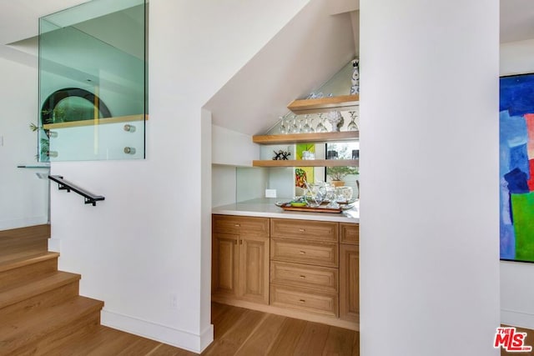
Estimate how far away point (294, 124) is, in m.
3.043
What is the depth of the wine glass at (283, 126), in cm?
306.1
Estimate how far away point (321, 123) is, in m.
2.756
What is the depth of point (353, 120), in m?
2.726
